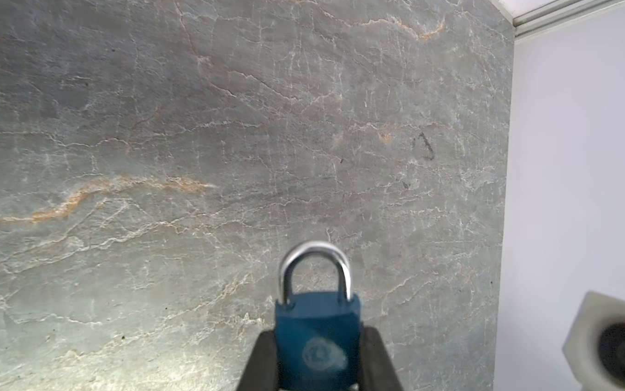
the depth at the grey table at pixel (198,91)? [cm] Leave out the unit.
26.2
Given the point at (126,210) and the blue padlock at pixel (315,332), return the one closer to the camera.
blue padlock at pixel (315,332)
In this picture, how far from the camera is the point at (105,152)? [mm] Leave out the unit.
226
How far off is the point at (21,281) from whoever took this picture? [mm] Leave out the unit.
204
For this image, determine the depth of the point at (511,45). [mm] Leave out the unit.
578
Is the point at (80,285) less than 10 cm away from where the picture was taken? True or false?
False
